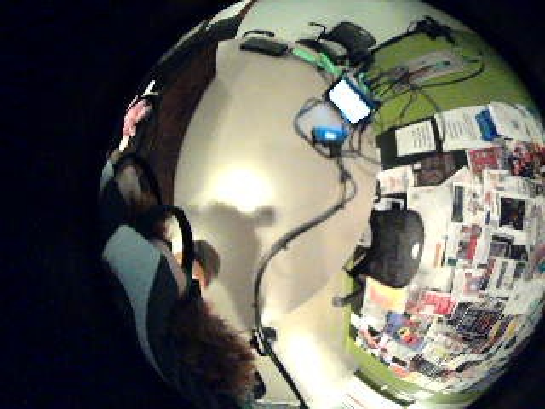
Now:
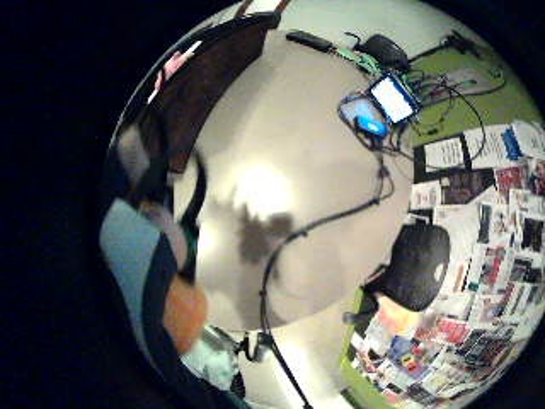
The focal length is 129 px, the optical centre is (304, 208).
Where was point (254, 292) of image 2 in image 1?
[249, 294]
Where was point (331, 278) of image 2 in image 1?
[307, 273]
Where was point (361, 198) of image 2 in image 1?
[327, 205]
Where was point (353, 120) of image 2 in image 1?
[310, 133]
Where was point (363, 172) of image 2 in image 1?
[325, 180]
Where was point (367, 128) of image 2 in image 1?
[324, 138]
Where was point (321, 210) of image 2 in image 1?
[288, 223]
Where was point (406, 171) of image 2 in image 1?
[369, 168]
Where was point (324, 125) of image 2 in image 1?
[282, 145]
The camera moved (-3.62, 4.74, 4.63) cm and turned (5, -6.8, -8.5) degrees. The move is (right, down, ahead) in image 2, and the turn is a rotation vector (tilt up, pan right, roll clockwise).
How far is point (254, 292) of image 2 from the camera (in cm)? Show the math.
Same point in image 1: (249, 294)
Lens distortion: too large to triangulate
Estimated depth ~ 18.7 cm
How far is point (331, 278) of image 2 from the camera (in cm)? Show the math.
Same point in image 1: (307, 273)
Lens distortion: too large to triangulate
Estimated depth ~ 23.2 cm
